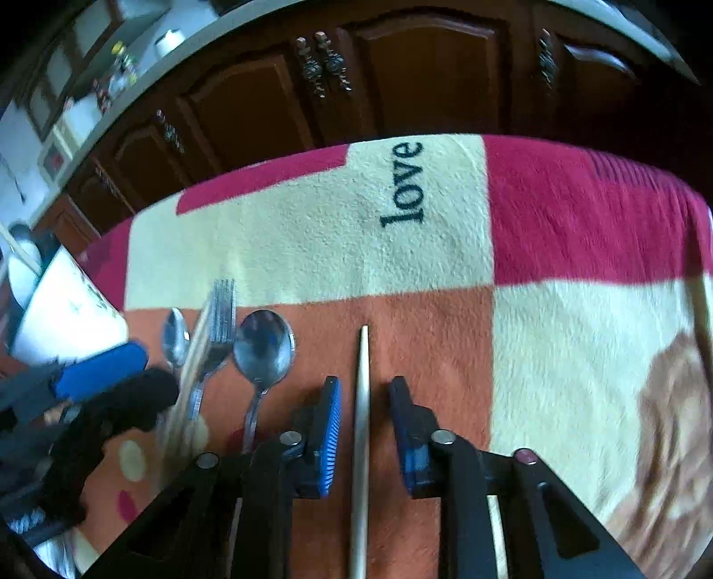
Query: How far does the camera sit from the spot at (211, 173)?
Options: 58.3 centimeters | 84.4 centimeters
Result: 58.3 centimeters
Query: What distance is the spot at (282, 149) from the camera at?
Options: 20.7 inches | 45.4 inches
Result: 20.7 inches
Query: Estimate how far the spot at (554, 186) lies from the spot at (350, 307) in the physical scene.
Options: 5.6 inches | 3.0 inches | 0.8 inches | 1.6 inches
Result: 5.6 inches
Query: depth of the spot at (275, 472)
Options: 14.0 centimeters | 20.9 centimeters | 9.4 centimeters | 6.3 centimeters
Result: 6.3 centimeters
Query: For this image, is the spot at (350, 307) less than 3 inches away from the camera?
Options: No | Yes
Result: No
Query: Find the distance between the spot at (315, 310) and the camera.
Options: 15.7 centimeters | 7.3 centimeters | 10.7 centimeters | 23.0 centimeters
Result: 15.7 centimeters
